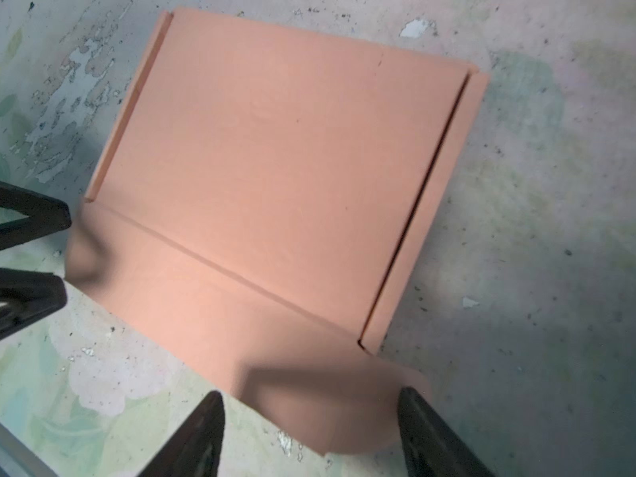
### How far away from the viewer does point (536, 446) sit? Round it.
Approximately 11 cm

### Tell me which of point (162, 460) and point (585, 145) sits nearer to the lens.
Point (162, 460)

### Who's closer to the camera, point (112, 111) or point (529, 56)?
Point (529, 56)

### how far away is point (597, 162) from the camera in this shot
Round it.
Approximately 12 cm

